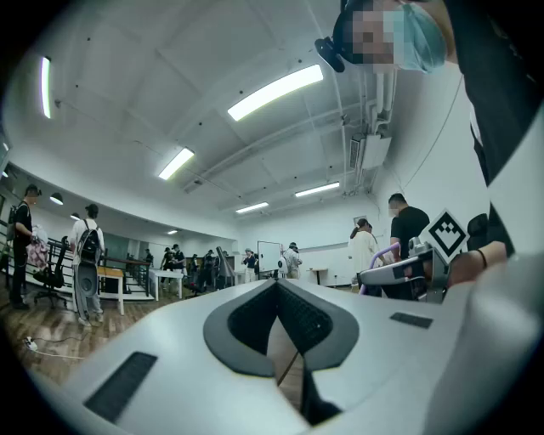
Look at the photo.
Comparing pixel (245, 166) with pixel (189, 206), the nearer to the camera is pixel (245, 166).
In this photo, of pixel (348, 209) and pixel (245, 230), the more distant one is pixel (245, 230).
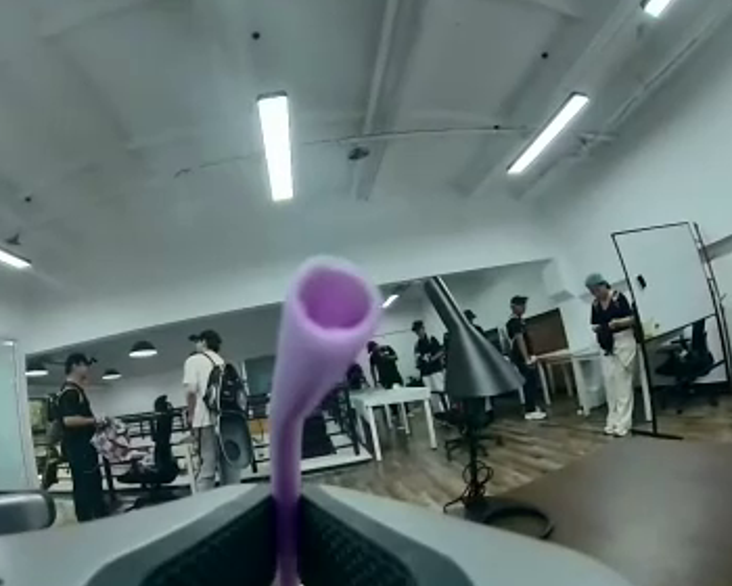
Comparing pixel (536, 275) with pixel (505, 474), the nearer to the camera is pixel (505, 474).
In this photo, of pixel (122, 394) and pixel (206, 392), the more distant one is pixel (122, 394).
